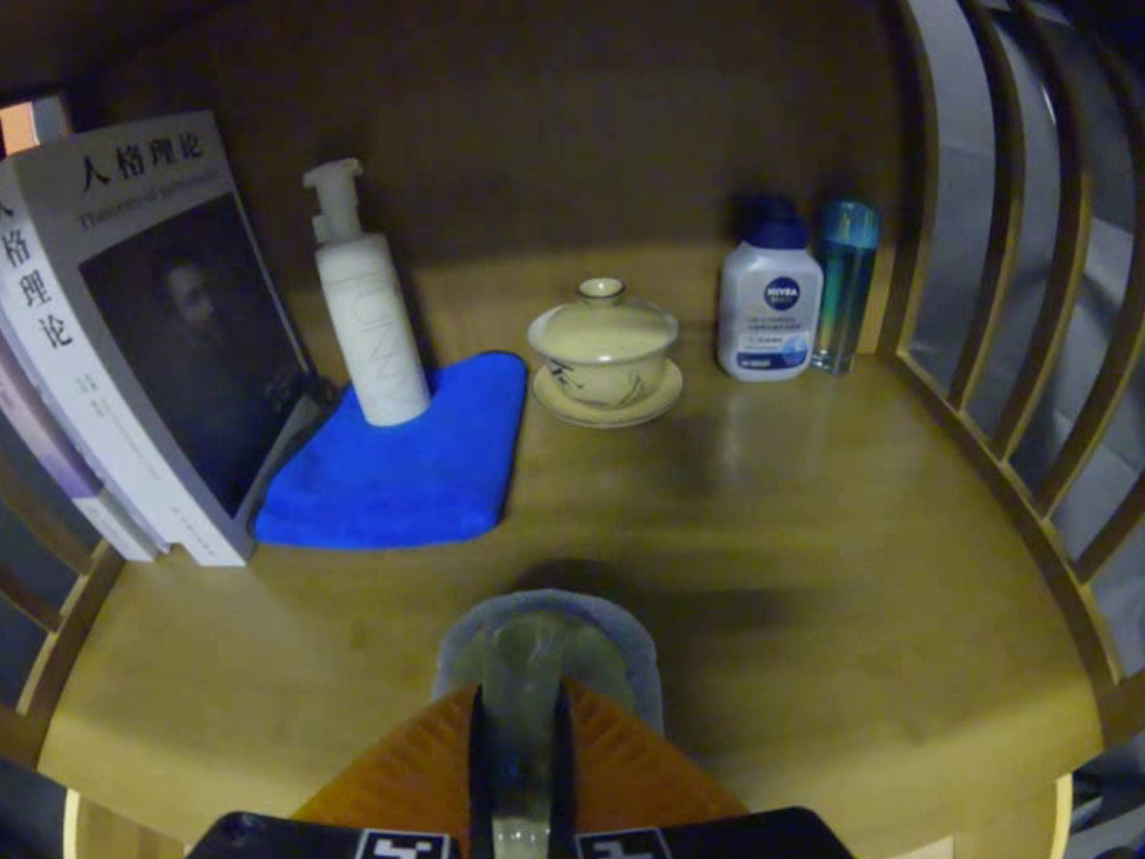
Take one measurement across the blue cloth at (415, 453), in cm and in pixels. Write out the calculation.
Physical size ≈ 12.7 cm
Edge pixels: (281, 468), (515, 442)
Size in pixels = √((515 - 281)² + (468 - 442)²) = 235 px
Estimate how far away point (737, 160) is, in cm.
23.9
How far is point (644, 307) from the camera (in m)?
0.278
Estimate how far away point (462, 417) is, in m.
0.300
